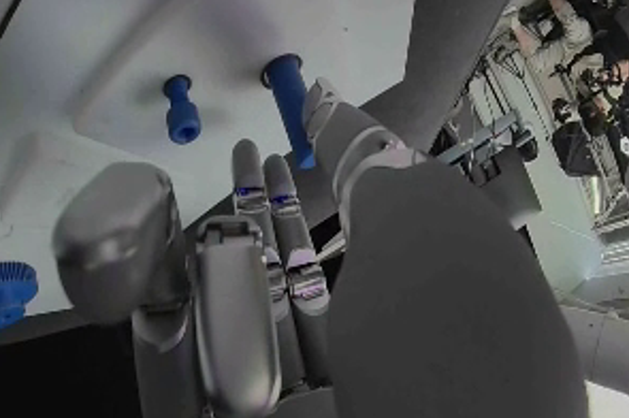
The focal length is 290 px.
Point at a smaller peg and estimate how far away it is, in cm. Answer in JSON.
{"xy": [180, 107], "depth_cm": 9.4}
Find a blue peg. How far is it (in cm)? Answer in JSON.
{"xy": [291, 99], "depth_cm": 11.7}
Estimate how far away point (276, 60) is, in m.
0.122
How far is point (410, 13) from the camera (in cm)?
15.5
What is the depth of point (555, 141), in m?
2.570
